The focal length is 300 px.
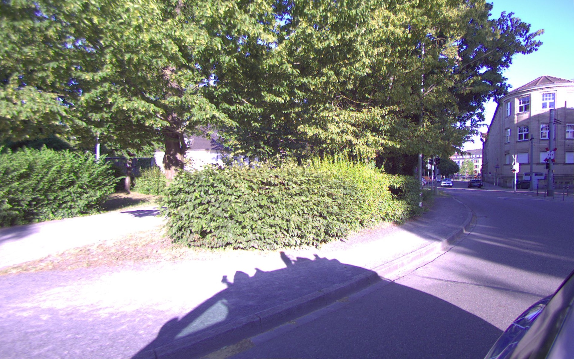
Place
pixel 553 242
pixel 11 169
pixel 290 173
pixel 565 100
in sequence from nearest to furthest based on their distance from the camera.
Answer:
pixel 290 173
pixel 553 242
pixel 11 169
pixel 565 100

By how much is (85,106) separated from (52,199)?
569 cm

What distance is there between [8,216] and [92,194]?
2.46m

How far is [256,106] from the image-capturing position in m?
5.53

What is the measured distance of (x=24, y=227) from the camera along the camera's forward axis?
7.51 metres

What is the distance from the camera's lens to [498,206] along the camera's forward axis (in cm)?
1537

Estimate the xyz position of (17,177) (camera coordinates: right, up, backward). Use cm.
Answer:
(-730, -5, -814)

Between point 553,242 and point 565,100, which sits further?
point 565,100

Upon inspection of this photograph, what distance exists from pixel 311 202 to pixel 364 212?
236cm

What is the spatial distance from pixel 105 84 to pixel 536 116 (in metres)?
61.1

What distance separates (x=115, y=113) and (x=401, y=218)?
8125 millimetres

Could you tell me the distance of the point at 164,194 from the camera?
16.2ft

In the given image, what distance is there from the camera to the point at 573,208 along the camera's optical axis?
1419 cm

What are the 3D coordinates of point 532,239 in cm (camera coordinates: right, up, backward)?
(616, -151, -732)

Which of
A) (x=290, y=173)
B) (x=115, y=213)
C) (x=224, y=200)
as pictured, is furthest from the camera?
(x=115, y=213)

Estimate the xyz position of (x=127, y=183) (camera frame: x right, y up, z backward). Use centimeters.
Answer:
(-984, -44, -1873)

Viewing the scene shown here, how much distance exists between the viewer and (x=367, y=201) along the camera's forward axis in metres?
7.38

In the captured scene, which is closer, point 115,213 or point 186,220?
point 186,220

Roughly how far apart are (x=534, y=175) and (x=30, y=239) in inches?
1990

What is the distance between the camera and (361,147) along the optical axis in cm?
864

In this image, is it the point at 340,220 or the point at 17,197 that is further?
the point at 17,197

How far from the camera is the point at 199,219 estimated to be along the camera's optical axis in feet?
16.6

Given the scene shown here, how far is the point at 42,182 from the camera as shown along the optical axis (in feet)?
28.1
